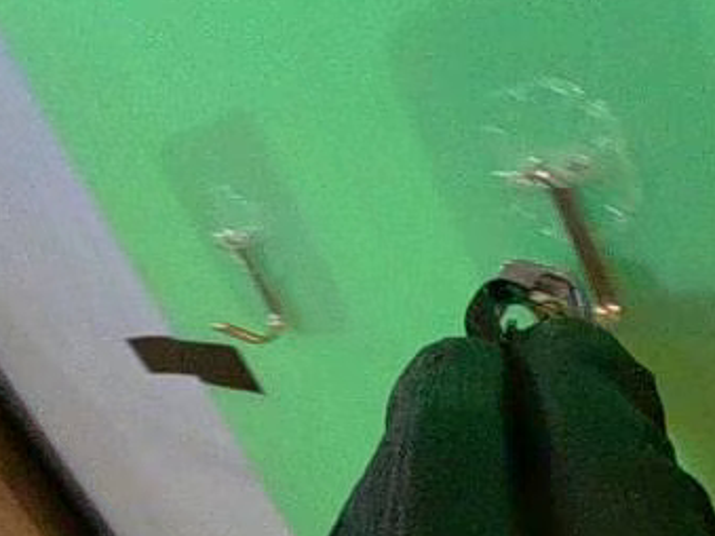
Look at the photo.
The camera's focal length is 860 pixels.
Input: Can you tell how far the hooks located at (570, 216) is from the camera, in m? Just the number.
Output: 0.116
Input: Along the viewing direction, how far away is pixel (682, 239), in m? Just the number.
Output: 0.105
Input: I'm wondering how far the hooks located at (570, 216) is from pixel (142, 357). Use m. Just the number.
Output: 0.249
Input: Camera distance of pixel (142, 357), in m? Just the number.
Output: 0.334
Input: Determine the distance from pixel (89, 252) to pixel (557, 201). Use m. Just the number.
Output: 0.227
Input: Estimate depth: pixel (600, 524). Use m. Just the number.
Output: 0.062
